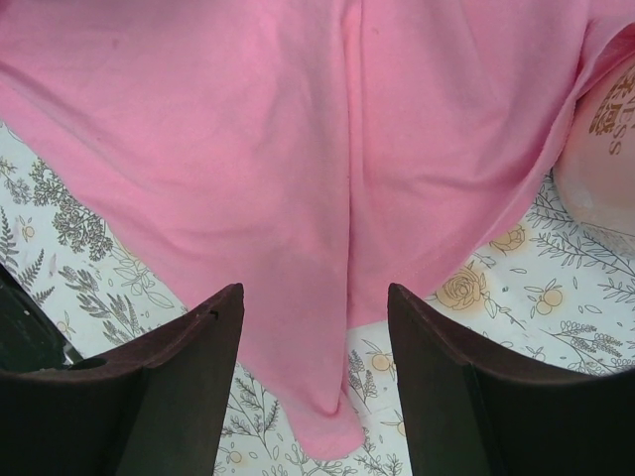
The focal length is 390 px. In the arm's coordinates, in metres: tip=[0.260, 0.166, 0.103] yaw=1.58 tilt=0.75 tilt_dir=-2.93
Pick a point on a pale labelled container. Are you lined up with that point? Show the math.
Pale labelled container: pixel (593, 171)
Spot straight below the gripper: (339, 259)
Gap right in the image ≈ 0.112 m
Gap up in the image ≈ 0.047 m
Image right, in the arm's axes = (cos(yaw), sin(yaw)) = (cos(1.58), sin(1.58)) = (-0.009, 1.000)
Image up, in the arm's axes = (-sin(yaw), cos(yaw)) = (-1.000, -0.009)
Move = gap right · image right + gap up · image up = 0.112 · (-0.009, 1.000) + 0.047 · (-1.000, -0.009) = (-0.048, 0.112) m
New position = tip + move = (0.260, 0.166) + (-0.048, 0.112) = (0.212, 0.278) m
Length of the move = √((-0.048)² + 0.112²) = 0.122 m
Lined up (within 0.02 m)? 0.122 ≥ 0.02, so no
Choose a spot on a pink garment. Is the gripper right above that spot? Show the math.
Pink garment: pixel (316, 153)
Spot straight below the gripper: (339, 259)
Gap right in the image ≈ -0.014 m
Gap up in the image ≈ 0.059 m
Image right, in the arm's axes = (cos(yaw), sin(yaw)) = (cos(1.58), sin(1.58)) = (-0.009, 1.000)
Image up, in the arm's axes = (-sin(yaw), cos(yaw)) = (-1.000, -0.009)
Move = gap right · image right + gap up · image up = -0.014 · (-0.009, 1.000) + 0.059 · (-1.000, -0.009) = (-0.059, -0.015) m
New position = tip + move = (0.260, 0.166) + (-0.059, -0.015) = (0.201, 0.151) m
Length of the move = √((-0.059)² + (-0.015)²) = 0.061 m
Lined up (within 0.02 m)? 0.061 ≥ 0.02, so no
